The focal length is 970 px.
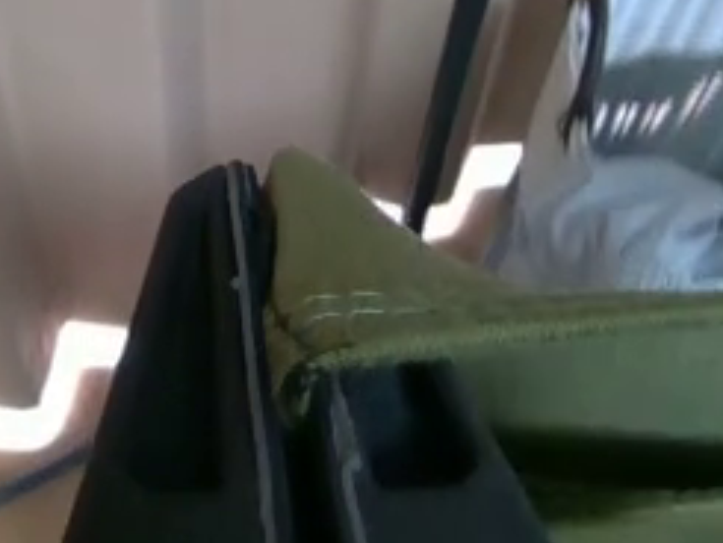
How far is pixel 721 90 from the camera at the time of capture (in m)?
1.072

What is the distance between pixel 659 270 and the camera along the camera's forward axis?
0.622m

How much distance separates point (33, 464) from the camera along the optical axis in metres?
1.004

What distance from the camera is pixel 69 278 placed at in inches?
37.57

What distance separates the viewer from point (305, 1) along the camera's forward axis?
84.7cm

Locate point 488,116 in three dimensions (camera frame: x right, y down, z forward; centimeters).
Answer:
(13.9, -18.1, 115.2)

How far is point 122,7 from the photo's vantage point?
719 mm

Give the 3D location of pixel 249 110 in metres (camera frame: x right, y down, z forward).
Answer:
(-0.109, -0.155, 0.915)

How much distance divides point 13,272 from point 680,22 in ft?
2.253

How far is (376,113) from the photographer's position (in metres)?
1.021

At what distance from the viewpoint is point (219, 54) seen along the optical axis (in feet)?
2.751

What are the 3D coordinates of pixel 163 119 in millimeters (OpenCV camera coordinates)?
(-174, -135, 829)

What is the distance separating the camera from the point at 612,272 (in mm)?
614

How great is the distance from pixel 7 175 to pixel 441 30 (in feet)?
1.463

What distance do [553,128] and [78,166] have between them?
0.399m
